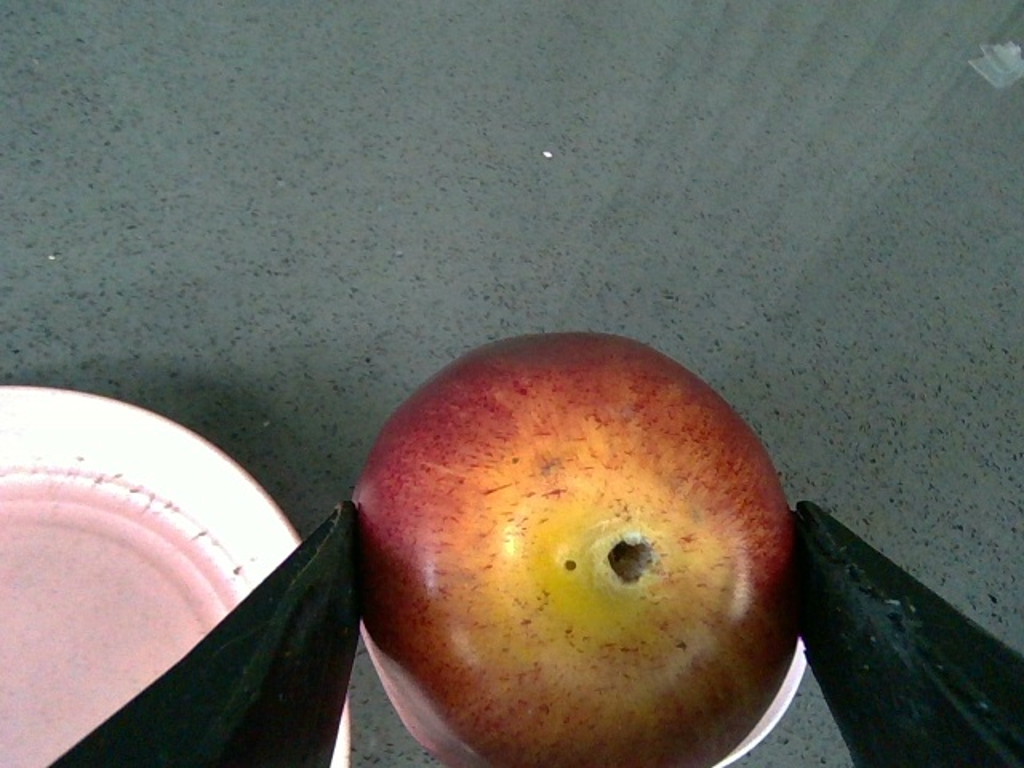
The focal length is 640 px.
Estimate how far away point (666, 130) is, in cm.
37.7
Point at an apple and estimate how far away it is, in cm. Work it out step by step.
Pixel: (576, 546)
Edges: (360, 564), (792, 542)
Apparent size = sqrt((792 - 360)**2 + (564 - 542)**2) = 433 px
Real size ~ 6.1 cm
Distance from the camera = focal length * real size / apparent size = 640 * 6.1 / 433 = 9.0 cm
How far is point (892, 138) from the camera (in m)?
0.41
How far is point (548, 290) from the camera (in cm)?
30.0
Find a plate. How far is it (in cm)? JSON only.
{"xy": [96, 560], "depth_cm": 20.3}
